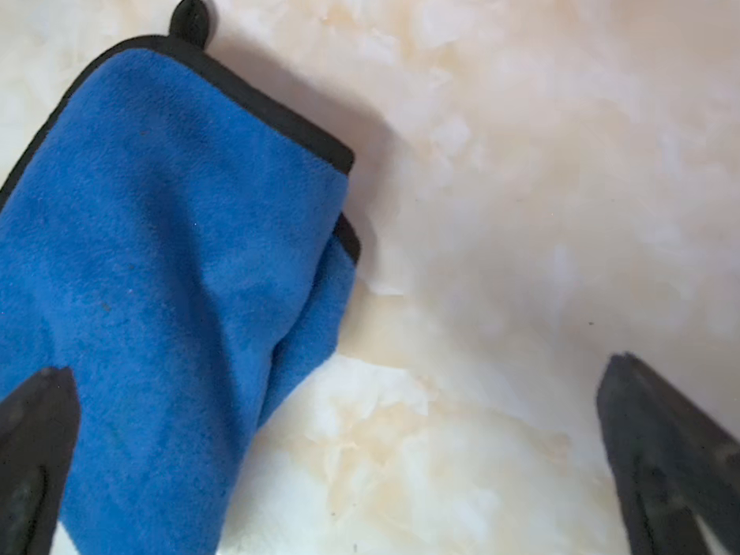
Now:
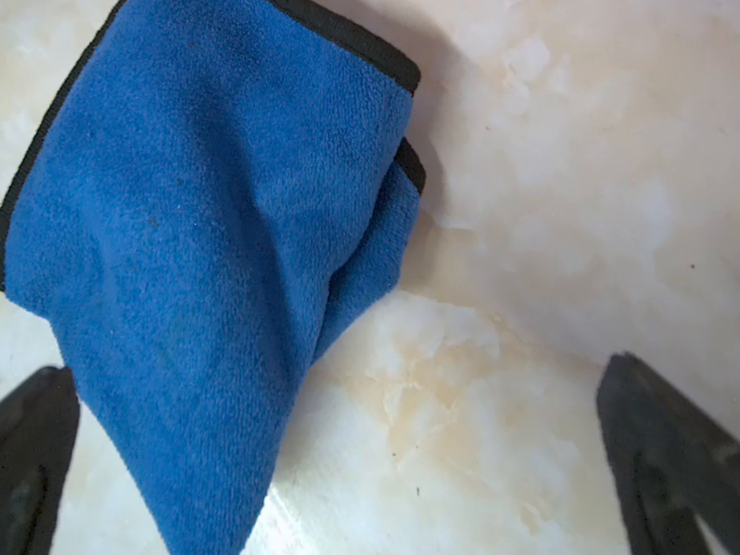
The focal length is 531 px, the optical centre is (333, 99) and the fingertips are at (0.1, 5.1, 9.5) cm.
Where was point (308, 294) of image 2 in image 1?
[252, 367]
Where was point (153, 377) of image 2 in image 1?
[103, 457]
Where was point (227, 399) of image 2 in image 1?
[175, 474]
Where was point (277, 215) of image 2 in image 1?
[223, 292]
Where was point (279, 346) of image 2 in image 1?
[225, 419]
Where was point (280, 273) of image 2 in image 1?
[226, 348]
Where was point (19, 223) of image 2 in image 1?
out of view
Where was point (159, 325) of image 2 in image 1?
[109, 406]
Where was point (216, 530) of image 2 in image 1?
out of view
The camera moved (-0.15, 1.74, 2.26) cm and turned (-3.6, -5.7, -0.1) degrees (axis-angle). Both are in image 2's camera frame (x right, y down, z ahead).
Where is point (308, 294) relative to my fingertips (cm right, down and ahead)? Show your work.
In image 1: (252, 367)
Lens distortion: small, but non-square pixels can throw off triangulation
Depth by eye ≈ 17.6 cm
Right of the camera ≈ -0.8 cm
Down from the camera ≈ 6.1 cm
From the fingertips = (right, down, depth) - fingertips = (-0.8, 6.1, 17.6) - (0.1, 5.1, 9.5) = (-0.9, 1.0, 8.1) cm
Between the fingers? no
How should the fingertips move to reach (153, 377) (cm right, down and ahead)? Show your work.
In image 1: (103, 457)
Lens distortion: small, but non-square pixels can throw off triangulation
Depth by eye ≈ 15.9 cm
Right of the camera ≈ -5.4 cm
Down from the camera ≈ 7.8 cm
From the fingertips = (right, down, depth) - fingertips = (-5.4, 7.8, 15.9) - (0.1, 5.1, 9.5) = (-5.5, 2.7, 6.4) cm
Between the fingers? no
